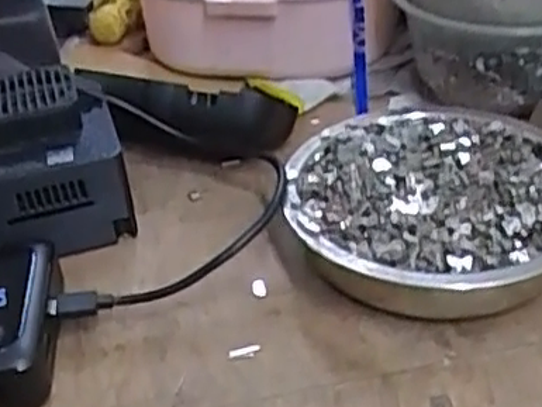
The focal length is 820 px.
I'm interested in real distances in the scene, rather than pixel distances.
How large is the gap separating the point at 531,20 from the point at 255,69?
0.15 meters

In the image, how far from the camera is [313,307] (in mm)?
317

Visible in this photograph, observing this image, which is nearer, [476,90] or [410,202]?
[410,202]

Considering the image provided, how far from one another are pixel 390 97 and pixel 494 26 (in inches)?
2.73

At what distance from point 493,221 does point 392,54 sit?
16.4 centimetres

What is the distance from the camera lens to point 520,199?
32.7 centimetres

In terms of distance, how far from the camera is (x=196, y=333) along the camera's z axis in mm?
311

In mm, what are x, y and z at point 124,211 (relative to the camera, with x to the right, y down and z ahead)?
(-62, 4, 347)

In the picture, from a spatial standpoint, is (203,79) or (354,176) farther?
(203,79)

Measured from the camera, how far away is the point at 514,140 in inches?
13.82

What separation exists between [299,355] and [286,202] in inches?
2.42

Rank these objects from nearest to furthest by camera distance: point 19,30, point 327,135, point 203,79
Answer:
1. point 327,135
2. point 19,30
3. point 203,79

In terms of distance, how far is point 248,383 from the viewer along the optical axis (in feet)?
0.93

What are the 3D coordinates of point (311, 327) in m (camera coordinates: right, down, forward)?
(0.015, 0.046, 0.306)

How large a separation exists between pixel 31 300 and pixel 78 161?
6.2cm

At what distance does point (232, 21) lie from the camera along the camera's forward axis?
0.42m

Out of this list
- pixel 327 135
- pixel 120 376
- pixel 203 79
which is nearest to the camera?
pixel 120 376

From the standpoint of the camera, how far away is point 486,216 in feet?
1.05

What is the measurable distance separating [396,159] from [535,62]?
0.09m

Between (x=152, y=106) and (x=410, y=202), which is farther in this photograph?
(x=152, y=106)

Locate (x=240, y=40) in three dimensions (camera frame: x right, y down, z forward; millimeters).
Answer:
(-16, -86, 431)

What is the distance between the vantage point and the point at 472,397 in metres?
0.28

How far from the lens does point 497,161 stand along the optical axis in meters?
0.34
